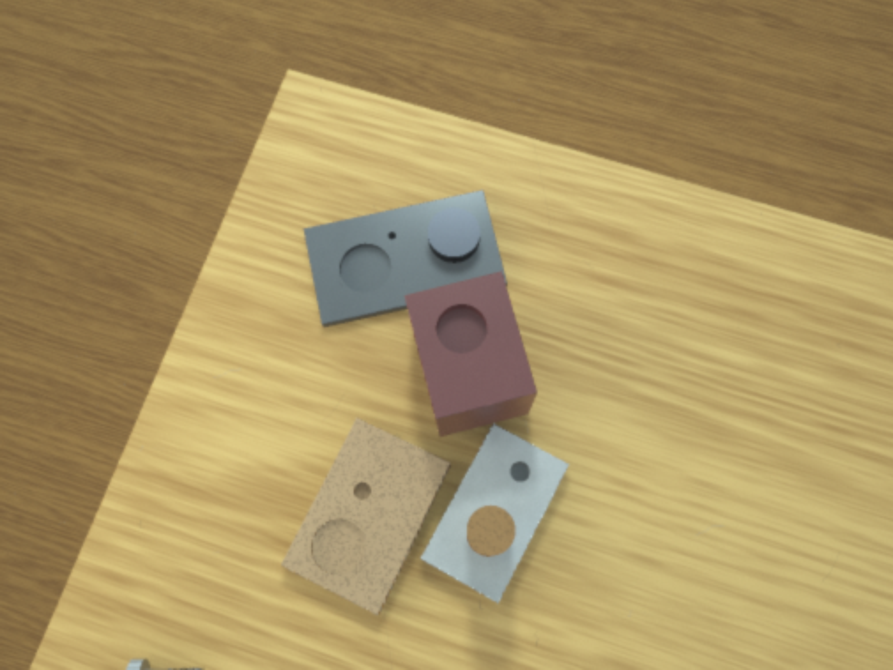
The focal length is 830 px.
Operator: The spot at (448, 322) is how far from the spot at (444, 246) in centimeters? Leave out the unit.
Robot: 7.5
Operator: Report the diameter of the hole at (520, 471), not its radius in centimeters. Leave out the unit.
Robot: 1.2
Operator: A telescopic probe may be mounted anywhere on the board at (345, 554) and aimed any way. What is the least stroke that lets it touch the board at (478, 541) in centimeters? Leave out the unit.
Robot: 0.8
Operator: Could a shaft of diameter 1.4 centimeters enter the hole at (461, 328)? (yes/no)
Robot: Yes
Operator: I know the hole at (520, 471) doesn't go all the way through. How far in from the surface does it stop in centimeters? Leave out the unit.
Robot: 1.3
